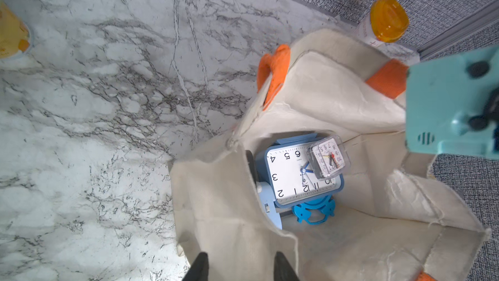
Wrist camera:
### End effector frame, image vertical: up or down toward the mint-green alarm clock?
up

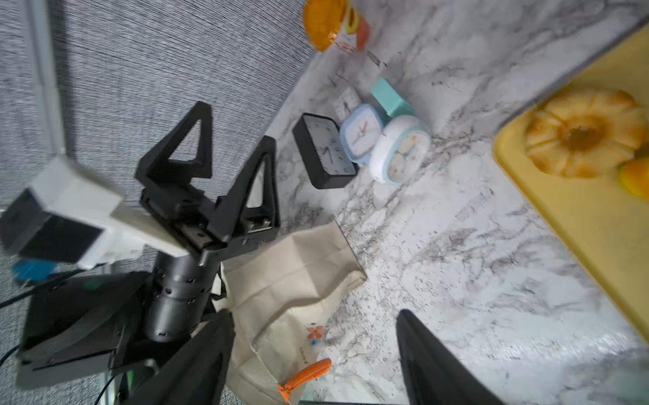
### End effector frame, image vertical: up or down toward the orange-lidded jar?
up

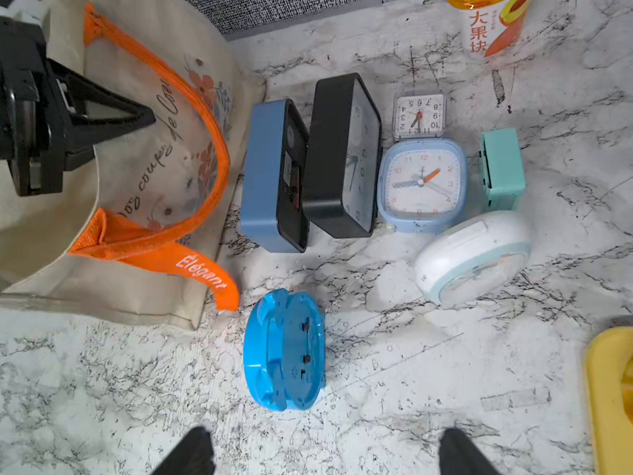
### End effector frame, image vertical: up or down toward the small white alarm clock near column 420, row 116?
up

